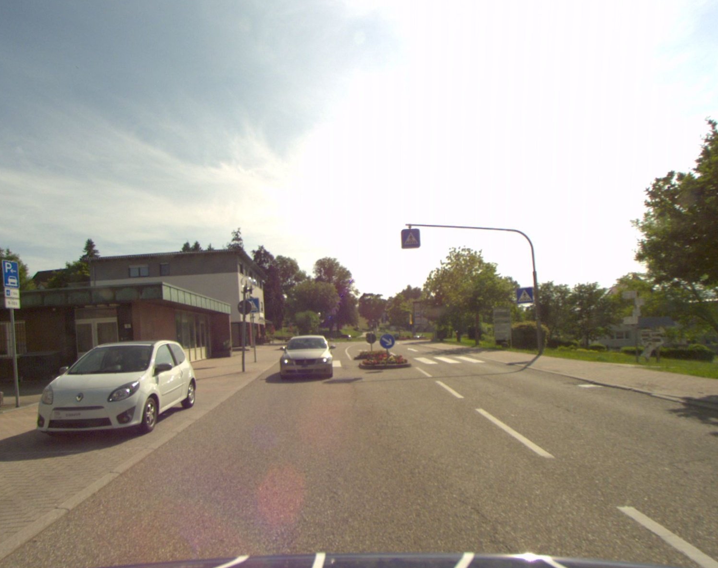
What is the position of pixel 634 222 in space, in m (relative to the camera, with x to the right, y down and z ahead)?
(29.59, -6.35, 51.80)

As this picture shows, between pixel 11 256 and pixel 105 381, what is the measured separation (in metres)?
74.6

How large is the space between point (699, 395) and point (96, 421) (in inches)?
452

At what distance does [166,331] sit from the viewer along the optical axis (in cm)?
1949

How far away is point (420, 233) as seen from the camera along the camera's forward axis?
20.0 meters

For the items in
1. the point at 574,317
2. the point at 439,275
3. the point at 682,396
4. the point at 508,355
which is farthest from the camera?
the point at 439,275

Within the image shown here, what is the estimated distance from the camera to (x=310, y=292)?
5489cm

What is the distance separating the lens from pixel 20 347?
16592mm

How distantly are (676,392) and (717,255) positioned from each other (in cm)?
298

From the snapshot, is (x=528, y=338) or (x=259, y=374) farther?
(x=528, y=338)

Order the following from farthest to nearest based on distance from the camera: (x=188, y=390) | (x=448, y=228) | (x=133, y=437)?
(x=448, y=228), (x=188, y=390), (x=133, y=437)

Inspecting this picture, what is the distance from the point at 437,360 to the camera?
21.5 m

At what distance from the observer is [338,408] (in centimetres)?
916

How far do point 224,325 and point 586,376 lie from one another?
2177cm

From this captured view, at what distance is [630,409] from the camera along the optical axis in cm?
853

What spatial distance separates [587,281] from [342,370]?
145 feet

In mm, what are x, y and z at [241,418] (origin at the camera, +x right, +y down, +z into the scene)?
(-2382, 2672, 8314)

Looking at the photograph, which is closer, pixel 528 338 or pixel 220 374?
pixel 220 374

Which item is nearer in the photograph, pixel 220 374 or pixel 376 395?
pixel 376 395

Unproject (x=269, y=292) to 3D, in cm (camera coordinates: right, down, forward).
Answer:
(-1500, 154, 7113)

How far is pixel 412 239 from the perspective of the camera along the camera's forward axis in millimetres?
19980

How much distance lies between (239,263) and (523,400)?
34050mm

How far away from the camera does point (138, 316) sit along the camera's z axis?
16.6 m
